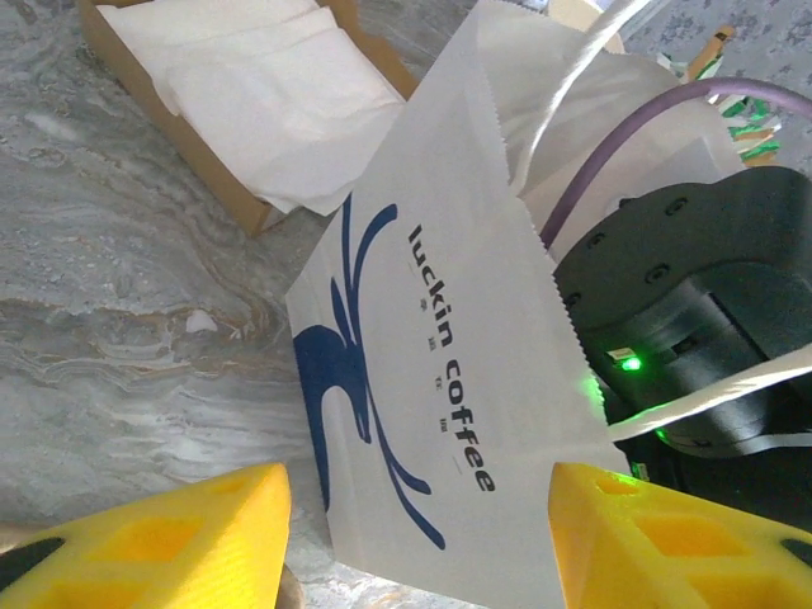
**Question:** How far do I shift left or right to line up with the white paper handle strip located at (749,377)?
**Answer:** 7.6 centimetres to the right, more or less.

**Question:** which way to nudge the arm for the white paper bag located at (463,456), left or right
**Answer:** I'm going with right.

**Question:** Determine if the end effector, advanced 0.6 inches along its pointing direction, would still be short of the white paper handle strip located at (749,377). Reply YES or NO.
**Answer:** YES

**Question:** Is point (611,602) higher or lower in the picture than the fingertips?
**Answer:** In the picture, point (611,602) appears lower than the fingertips.

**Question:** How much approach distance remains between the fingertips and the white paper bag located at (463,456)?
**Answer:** Around 7.6 centimetres to go.

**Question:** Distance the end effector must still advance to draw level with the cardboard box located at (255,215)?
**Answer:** 30.2 centimetres more.

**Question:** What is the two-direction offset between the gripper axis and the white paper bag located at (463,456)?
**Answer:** Go 1.7 centimetres to the right and 6.0 centimetres down.

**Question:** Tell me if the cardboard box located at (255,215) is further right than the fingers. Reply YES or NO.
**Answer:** NO

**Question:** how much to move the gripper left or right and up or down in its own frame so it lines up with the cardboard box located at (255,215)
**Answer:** The in-plane displacement from the gripper axis to the cardboard box located at (255,215) amounts to 12.4 centimetres to the left and 3.0 centimetres down.

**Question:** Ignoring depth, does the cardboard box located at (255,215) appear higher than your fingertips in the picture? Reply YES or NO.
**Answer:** YES.

